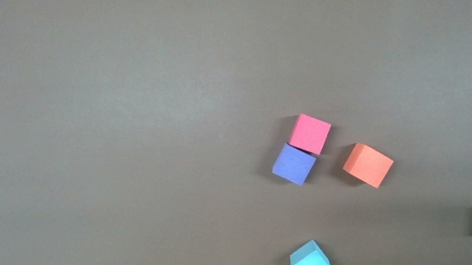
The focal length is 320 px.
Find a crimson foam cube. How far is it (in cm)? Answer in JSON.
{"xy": [310, 133], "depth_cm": 57.9}
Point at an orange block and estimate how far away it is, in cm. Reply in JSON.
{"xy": [368, 164], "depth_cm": 58.5}
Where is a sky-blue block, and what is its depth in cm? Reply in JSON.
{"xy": [310, 262], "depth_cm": 62.5}
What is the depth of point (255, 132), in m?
0.641
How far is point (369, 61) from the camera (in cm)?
61.0
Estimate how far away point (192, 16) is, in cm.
60.8
